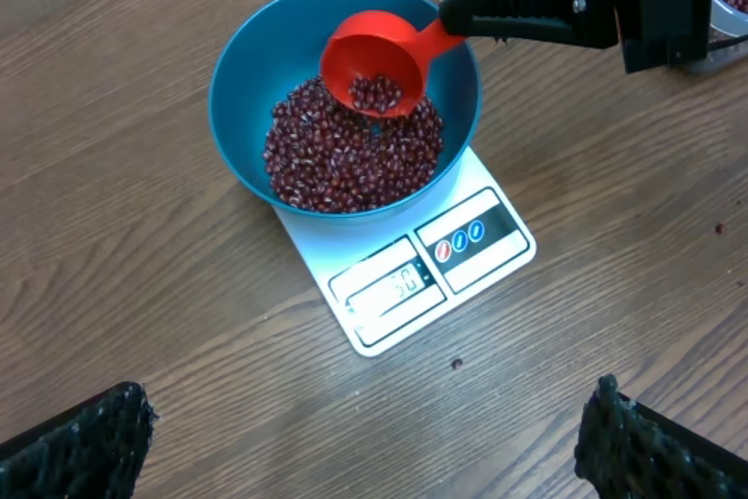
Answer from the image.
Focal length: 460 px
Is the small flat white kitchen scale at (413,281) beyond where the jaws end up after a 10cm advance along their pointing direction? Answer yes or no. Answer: Yes.
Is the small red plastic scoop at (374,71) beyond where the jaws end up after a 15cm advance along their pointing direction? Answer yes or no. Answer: Yes.
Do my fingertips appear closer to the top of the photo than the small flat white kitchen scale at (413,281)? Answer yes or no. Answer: No.
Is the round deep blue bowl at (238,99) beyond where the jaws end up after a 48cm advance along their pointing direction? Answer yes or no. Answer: No.
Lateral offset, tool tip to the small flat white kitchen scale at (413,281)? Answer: Right 2.9cm.
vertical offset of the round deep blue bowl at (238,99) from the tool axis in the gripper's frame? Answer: Up 2.8cm.
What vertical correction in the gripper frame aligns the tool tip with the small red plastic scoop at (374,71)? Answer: Up 4.7cm.
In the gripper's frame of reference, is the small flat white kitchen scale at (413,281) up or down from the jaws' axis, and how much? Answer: Down 9.2cm.
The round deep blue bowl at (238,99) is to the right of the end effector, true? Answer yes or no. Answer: No.
